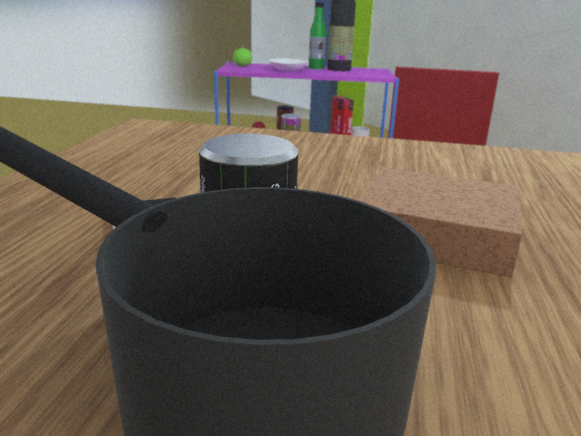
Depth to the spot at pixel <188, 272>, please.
0.345 m

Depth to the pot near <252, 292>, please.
0.374 m

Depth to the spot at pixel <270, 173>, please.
0.363 m

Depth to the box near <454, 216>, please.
0.453 m

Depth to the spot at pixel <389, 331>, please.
0.213 m

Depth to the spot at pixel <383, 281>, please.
0.325 m

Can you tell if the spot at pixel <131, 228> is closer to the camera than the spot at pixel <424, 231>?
yes

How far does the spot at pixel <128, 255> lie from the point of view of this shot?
0.294 m

